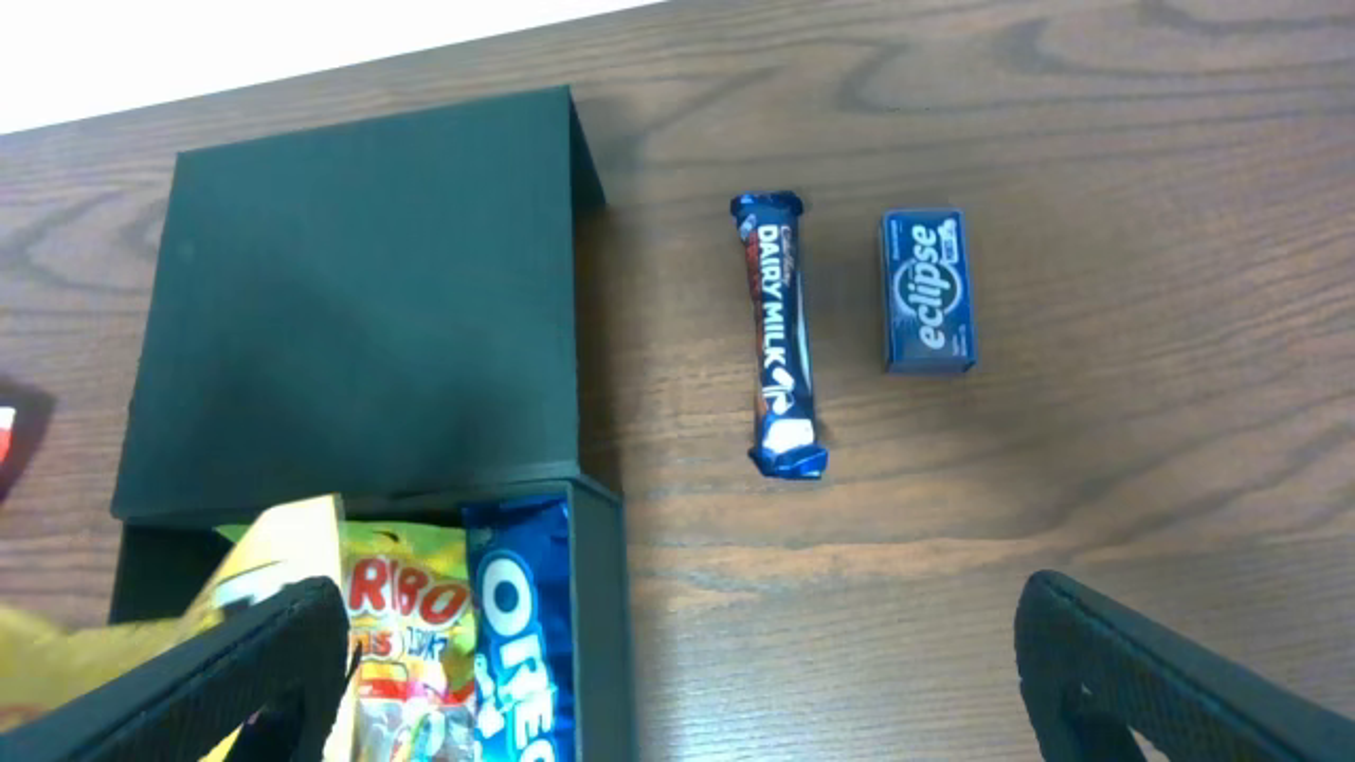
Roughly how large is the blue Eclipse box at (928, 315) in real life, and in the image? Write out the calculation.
Actual span ≈ 7.9 cm
Endpoints: (924, 211), (931, 374)
Span in the image = √((931 − 924)² + (374 − 211)²) = 163 px
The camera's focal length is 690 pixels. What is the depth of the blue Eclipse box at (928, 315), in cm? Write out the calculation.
Distance = focal length × actual span / span in the image = 690 × 7.9 / 163 = 33.4 cm
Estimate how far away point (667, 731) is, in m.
0.304
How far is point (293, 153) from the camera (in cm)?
32.6
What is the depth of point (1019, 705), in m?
0.288
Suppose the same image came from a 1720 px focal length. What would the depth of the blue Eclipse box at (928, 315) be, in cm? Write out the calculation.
Distance = focal length × actual span / span in the image = 1720 × 7.9 / 163 = 83.4 cm
